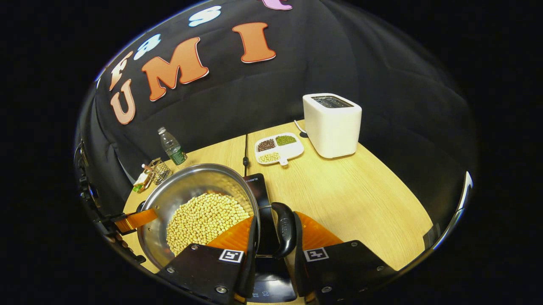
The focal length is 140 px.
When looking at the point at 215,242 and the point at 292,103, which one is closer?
the point at 215,242

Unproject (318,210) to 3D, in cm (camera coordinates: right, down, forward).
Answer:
(9.7, 13.0, 25.3)

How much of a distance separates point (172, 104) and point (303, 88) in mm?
713

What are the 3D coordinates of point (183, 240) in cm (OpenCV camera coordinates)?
(-16.3, 17.7, 16.3)

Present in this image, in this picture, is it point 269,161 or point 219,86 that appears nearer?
point 269,161

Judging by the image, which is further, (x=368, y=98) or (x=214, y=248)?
(x=368, y=98)

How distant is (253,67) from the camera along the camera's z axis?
20.65 inches

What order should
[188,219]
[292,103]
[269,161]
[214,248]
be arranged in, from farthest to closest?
[292,103] → [269,161] → [188,219] → [214,248]

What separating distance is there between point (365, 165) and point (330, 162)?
0.343 feet

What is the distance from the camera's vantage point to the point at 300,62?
527 mm

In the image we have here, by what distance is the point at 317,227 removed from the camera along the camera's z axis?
10.4 cm

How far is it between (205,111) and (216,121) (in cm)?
9.5

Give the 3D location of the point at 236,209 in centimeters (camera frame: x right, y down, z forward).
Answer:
(-6.3, 10.8, 22.2)

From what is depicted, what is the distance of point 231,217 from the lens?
0.208 m

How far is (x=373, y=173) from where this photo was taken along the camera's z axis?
27.9 centimetres

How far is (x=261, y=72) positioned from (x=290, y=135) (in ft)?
1.308

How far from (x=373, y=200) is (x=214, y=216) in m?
0.331

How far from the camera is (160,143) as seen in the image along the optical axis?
0.672 meters

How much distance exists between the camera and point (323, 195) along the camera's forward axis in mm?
281

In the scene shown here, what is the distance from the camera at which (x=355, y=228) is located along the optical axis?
0.620 ft

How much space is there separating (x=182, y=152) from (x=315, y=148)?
49.4 cm

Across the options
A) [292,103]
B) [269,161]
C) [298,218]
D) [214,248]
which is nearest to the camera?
[214,248]

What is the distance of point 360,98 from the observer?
0.638m
